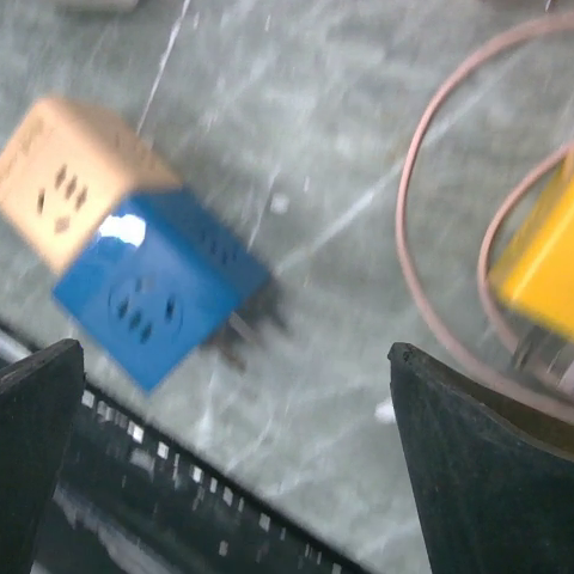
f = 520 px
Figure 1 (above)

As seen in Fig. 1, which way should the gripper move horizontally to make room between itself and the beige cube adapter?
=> Right
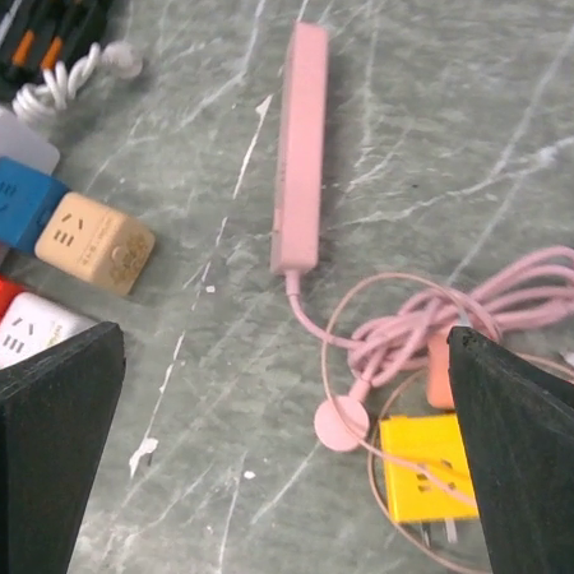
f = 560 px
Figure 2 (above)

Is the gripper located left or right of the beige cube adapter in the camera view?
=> Right
